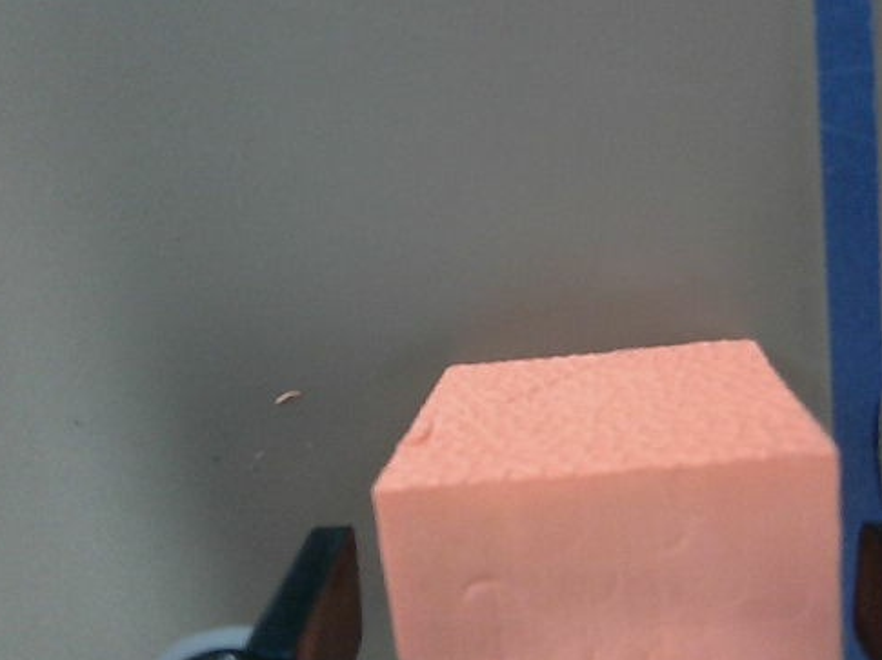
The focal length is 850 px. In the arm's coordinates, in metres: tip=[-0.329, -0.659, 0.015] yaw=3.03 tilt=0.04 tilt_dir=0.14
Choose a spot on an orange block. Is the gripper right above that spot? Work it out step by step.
Orange block: pixel (611, 526)
Going straight down, the gripper lands at: (605, 549)
Offset right in the picture ~ 0.001 m
Offset up in the picture ~ 0.026 m
Picture right, in the arm's axes = (cos(yaw), sin(yaw)) = (cos(3.03), sin(3.03)) = (-0.994, 0.111)
Picture up, in the arm's axes = (-sin(yaw), cos(yaw)) = (-0.111, -0.994)
Move = offset right * picture right + offset up * picture up = 0.001 * (-0.994, 0.111) + 0.026 * (-0.111, -0.994) = (-0.004, -0.026) m
Target = tip + move = (-0.329, -0.659) + (-0.004, -0.026) = (-0.333, -0.685) m
Distance to move = sqrt((-0.004)**2 + (-0.026)**2) = 0.026 m
Lined up (within 0.02 m)? 0.026 >= 0.02, so no
